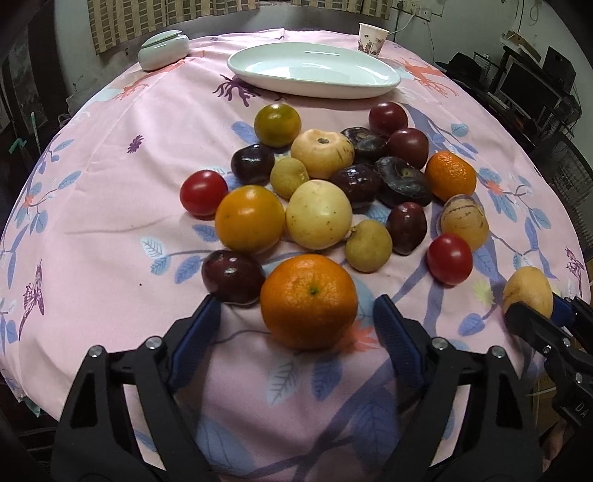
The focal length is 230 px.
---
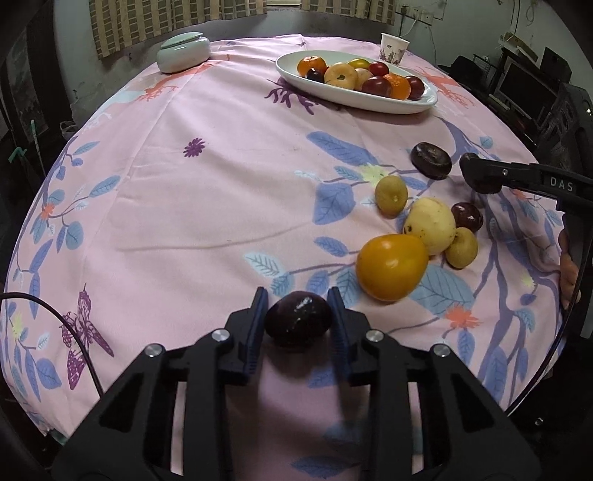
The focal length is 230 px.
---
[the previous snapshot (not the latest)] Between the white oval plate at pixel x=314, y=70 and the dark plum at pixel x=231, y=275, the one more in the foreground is the dark plum.
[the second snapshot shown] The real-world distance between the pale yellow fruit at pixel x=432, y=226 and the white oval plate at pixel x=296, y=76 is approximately 22.6cm.
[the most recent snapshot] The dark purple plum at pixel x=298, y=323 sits 9.6cm from the camera.
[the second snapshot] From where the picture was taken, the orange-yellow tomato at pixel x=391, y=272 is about 10.6cm away.
